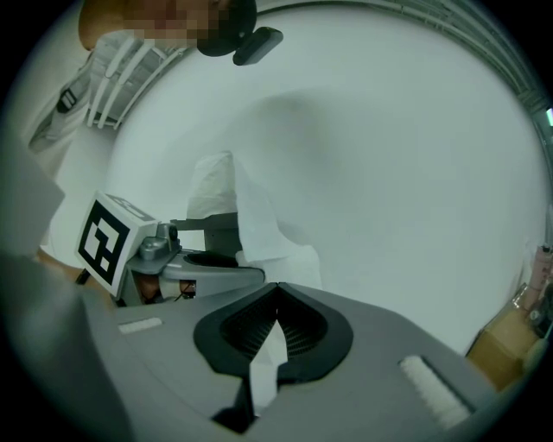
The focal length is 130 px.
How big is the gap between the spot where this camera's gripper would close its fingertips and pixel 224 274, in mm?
45

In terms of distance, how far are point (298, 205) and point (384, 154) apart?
187mm

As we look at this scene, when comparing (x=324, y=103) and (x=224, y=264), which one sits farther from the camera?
(x=324, y=103)

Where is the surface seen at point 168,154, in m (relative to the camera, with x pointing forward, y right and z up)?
(0.337, -0.367, 0.216)

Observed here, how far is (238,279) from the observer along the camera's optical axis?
0.118m

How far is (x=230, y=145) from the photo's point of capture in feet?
0.880

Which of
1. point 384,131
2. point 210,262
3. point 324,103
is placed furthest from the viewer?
point 324,103

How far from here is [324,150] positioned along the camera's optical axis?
21.5 centimetres

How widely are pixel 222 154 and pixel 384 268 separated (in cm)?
31.3

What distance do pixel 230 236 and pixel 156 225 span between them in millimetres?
147

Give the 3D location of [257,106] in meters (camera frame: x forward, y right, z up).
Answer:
(0.254, -0.048, 0.266)

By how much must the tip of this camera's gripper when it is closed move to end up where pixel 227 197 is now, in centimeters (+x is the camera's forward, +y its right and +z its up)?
(5.8, -5.9, 8.1)

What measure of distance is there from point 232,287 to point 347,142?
0.927ft

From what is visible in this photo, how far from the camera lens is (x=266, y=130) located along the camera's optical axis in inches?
9.66

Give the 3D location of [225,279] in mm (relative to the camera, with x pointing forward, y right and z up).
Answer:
(112, -49, -58)

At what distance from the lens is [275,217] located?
0.772ft

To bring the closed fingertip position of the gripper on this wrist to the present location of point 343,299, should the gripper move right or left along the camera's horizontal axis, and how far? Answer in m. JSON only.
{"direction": "right", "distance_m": 0.047}

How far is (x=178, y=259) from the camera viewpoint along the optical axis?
0.397ft

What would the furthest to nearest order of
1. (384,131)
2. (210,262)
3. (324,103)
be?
(324,103) → (384,131) → (210,262)

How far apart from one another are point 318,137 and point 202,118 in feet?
1.131

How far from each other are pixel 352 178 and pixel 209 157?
0.230 meters

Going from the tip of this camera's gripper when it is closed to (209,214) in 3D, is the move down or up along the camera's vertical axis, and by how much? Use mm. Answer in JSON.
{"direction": "up", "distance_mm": 58}

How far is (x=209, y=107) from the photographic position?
298 mm

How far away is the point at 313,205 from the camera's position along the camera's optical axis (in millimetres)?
219

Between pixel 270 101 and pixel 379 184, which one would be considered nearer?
pixel 379 184

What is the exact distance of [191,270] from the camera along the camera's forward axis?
0.107 m

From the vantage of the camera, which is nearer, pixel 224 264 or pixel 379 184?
pixel 224 264
